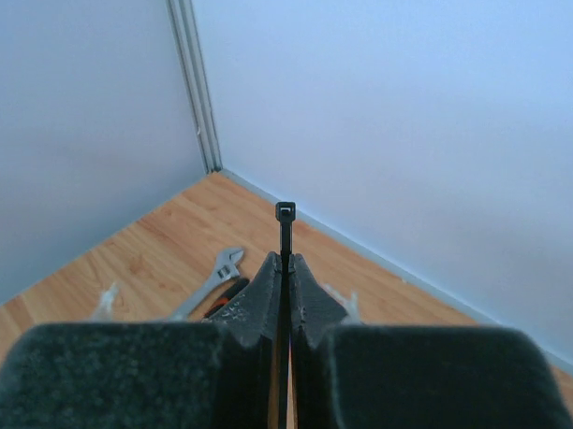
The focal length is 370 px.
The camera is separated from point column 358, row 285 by 594 millimeters.
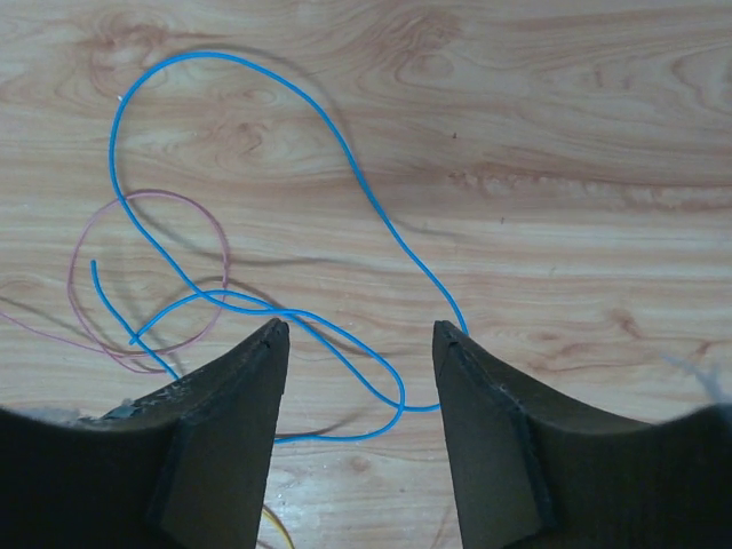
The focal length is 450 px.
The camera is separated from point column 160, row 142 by 187 millimeters.
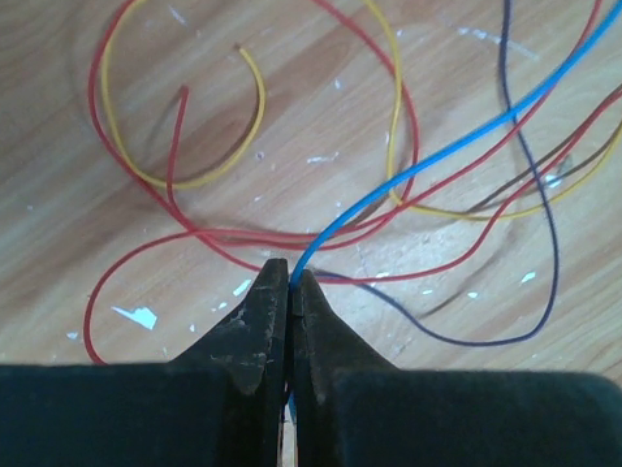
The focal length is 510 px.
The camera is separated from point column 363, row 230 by 208 millimeters.
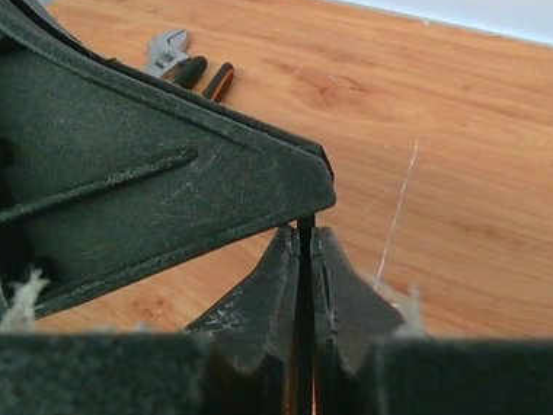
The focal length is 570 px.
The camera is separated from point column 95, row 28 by 702 millimeters.
